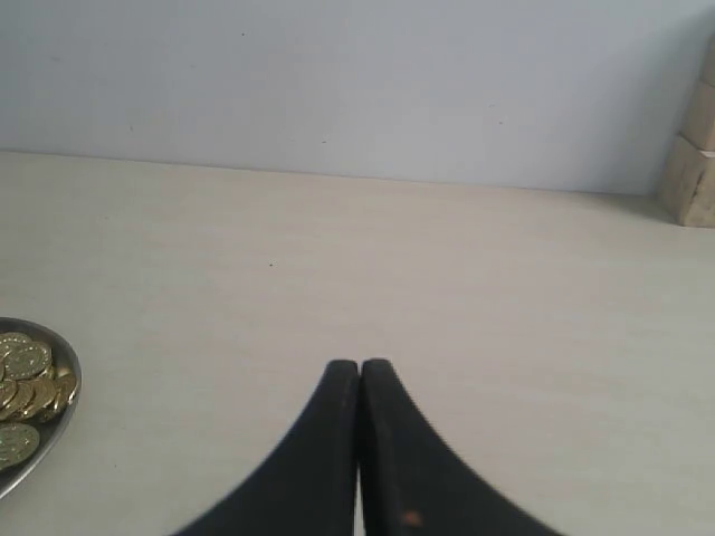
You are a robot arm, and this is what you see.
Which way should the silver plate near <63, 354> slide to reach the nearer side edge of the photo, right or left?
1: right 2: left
2
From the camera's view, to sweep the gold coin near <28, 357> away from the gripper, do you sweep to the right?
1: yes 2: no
2
